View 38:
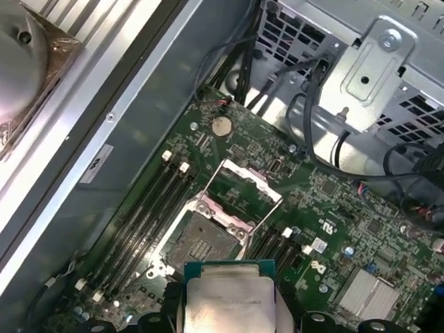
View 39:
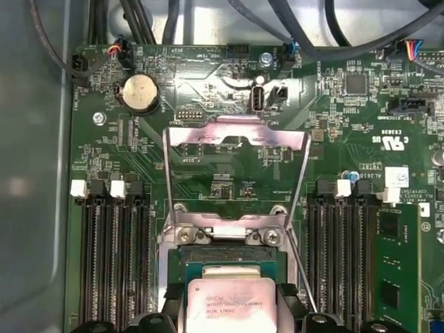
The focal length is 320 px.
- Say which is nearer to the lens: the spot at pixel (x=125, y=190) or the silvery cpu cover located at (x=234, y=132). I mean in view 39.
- The silvery cpu cover located at (x=234, y=132)
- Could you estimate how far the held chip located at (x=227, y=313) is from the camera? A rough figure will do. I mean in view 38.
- 6 inches
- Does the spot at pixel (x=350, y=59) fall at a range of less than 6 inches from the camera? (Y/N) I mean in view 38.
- N
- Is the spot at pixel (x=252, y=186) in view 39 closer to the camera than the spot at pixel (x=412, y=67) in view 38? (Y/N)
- Y
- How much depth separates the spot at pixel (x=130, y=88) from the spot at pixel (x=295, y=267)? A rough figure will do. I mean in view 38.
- 5 inches
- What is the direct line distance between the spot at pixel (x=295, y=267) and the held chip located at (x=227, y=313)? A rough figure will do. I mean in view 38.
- 6 inches
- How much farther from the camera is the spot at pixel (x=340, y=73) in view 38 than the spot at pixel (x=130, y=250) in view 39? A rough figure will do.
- 3 inches
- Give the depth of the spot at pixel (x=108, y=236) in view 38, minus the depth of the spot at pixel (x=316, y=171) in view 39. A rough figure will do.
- 5 inches
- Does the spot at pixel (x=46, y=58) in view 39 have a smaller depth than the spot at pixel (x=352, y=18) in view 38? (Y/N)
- Y
